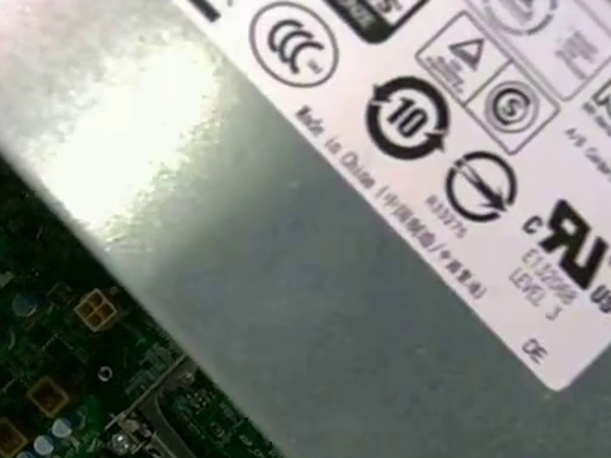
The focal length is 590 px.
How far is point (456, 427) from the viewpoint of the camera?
0.155ft

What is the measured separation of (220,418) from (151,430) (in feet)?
0.072

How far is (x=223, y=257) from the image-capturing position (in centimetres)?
4.9

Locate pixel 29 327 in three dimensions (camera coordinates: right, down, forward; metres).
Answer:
(-0.089, 0.032, 0.195)

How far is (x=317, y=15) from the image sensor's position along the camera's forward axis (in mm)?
51

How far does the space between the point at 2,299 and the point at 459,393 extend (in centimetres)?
18.6

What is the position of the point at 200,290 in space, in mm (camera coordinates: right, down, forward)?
(-9, 5, 49)

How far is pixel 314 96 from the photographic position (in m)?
0.050

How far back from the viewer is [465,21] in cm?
5.0

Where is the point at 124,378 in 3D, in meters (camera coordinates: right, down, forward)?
(-0.058, 0.049, 0.192)

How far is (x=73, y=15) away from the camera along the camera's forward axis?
5.2 centimetres

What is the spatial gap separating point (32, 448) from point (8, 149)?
0.167 metres

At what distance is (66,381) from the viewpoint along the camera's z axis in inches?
7.52

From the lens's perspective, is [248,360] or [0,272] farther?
[0,272]

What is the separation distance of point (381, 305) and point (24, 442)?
0.173 m

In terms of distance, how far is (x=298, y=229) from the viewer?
0.162 feet

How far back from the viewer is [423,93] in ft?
0.164

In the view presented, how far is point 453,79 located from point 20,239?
18.2 centimetres

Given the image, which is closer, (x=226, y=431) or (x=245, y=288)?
(x=245, y=288)

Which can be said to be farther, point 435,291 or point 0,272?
point 0,272
